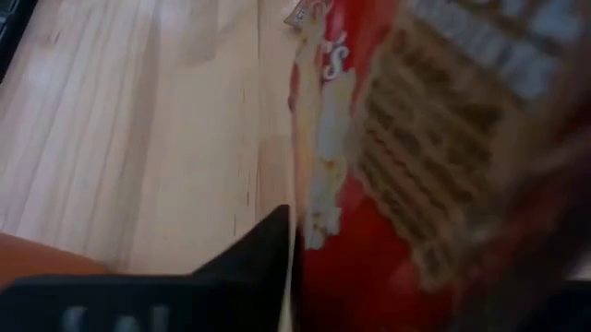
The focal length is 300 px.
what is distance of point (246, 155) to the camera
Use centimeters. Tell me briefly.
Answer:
23.2 cm or so.
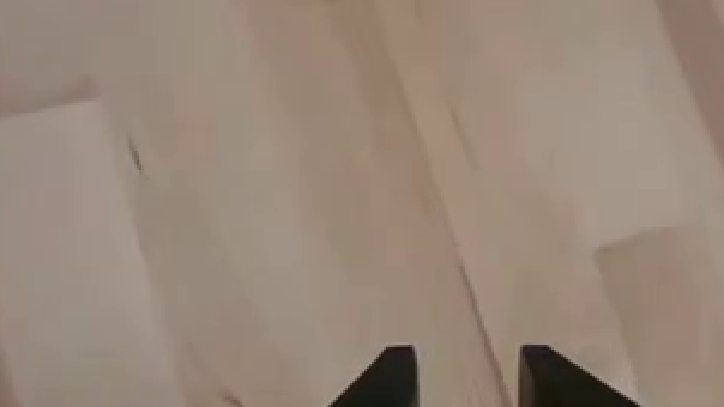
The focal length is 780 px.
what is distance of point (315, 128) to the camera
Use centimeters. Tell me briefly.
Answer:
24.5 cm or so.
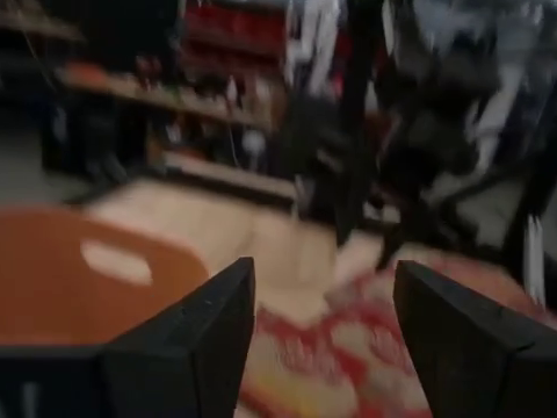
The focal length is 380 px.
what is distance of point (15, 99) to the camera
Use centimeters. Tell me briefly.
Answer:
340.0 cm or so.
